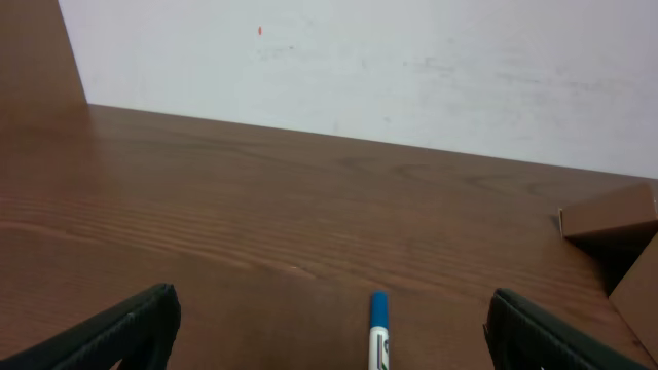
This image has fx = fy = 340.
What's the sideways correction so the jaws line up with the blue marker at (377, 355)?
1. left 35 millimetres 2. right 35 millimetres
2. right 35 millimetres
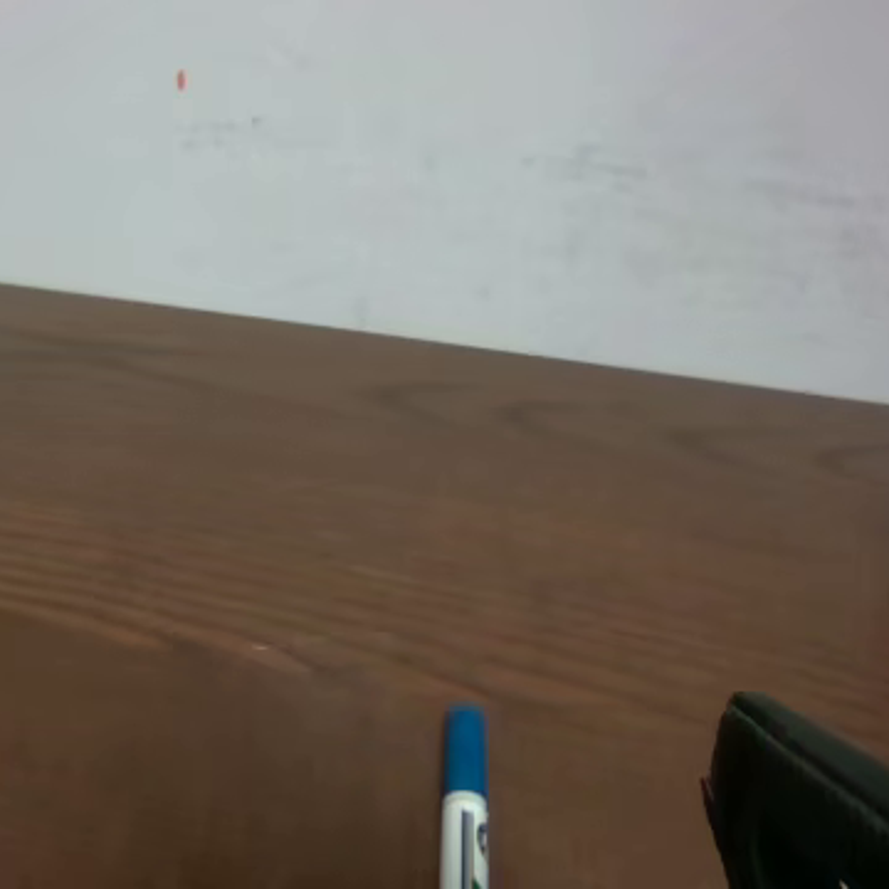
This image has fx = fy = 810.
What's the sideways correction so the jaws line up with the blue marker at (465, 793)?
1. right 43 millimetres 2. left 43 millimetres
1. right 43 millimetres
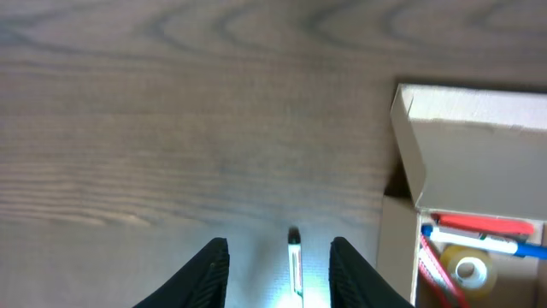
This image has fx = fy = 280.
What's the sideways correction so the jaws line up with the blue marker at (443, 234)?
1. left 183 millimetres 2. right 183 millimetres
2. right 183 millimetres
